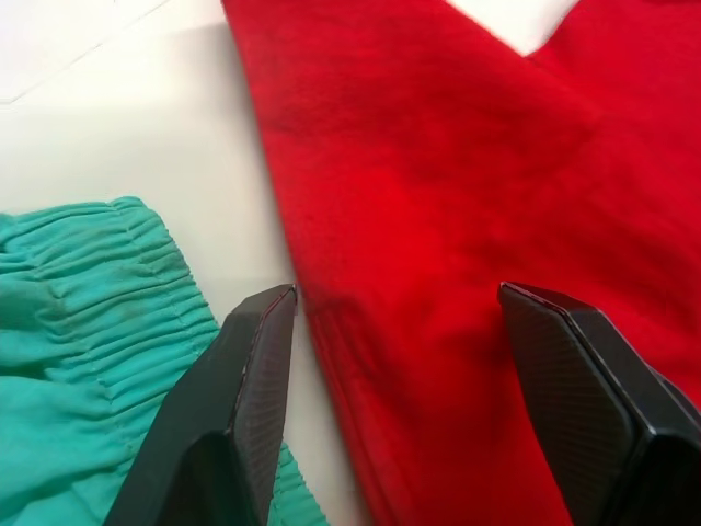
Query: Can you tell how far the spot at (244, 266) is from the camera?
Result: 0.106 meters.
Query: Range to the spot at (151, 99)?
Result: 0.124 meters.
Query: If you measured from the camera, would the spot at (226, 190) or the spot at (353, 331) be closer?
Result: The spot at (353, 331).
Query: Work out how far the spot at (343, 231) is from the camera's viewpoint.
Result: 0.098 meters.
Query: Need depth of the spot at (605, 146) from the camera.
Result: 0.108 meters.
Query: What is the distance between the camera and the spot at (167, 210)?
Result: 0.110 meters.
